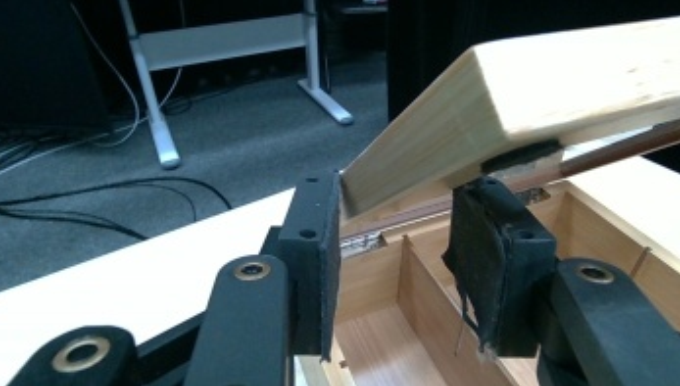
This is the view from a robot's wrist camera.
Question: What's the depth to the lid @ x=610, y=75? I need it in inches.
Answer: About 2.3 inches

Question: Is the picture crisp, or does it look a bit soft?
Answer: It looks a bit soft and grainy, with fine details slightly blurred.

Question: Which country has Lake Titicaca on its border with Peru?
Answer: Bolivia shares Lake Titicaca with Peru.

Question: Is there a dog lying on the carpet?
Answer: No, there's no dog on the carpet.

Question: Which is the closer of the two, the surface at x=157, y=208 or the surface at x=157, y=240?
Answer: The surface at x=157, y=240

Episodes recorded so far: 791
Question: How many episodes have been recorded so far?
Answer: So far, 791 episodes have been recorded.

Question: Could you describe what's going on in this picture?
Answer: A black two-fingered gripper is positioned over a wooden box with inner compartments, and the box's wooden lid is tilted up. The box sits on a white surface. Behind it are a grey carpeted floor, some cables and the metal legs of a piece of furniture.

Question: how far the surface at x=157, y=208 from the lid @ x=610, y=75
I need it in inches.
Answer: About 61.6 inches

